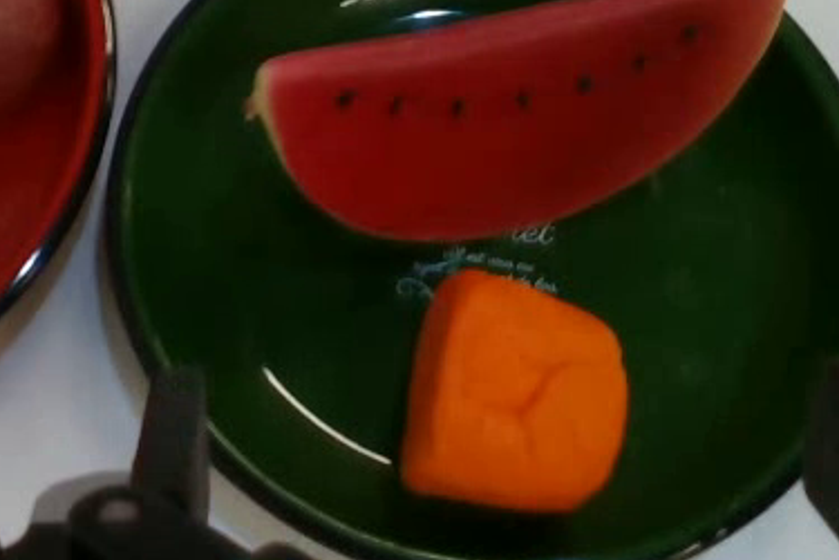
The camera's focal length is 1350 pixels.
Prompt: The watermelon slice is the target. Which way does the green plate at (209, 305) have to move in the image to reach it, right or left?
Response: Right

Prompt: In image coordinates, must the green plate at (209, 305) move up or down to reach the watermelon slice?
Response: Up

